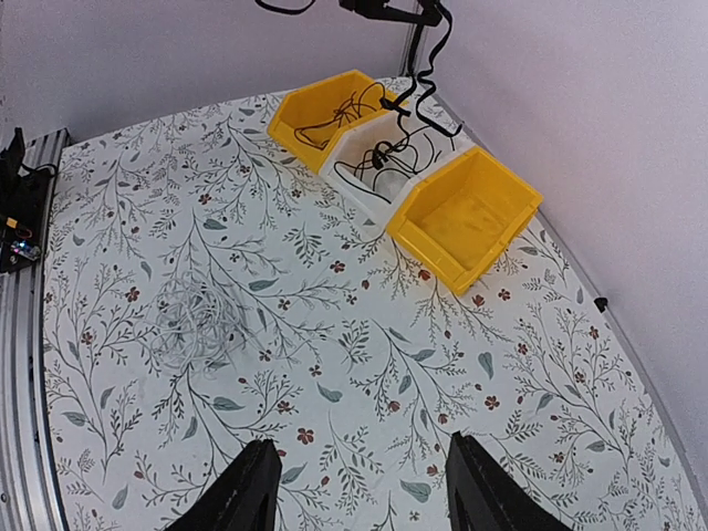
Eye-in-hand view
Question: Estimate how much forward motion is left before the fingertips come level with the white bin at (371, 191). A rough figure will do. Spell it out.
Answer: three hundred seventy-four millimetres

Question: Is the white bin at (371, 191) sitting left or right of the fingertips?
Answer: right

